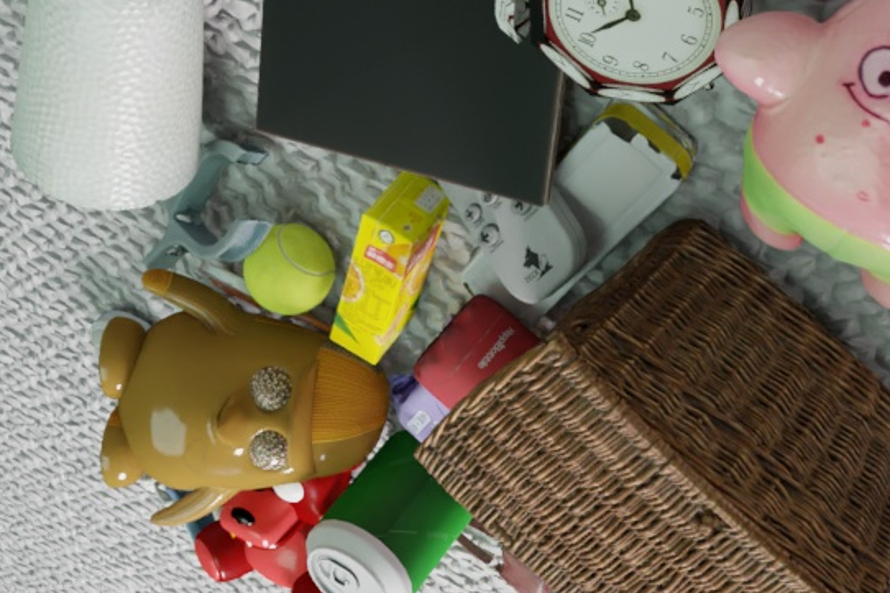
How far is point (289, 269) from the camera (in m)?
1.046
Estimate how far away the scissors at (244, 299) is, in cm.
112.7
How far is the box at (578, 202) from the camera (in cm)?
92.3
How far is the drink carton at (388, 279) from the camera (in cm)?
102.1
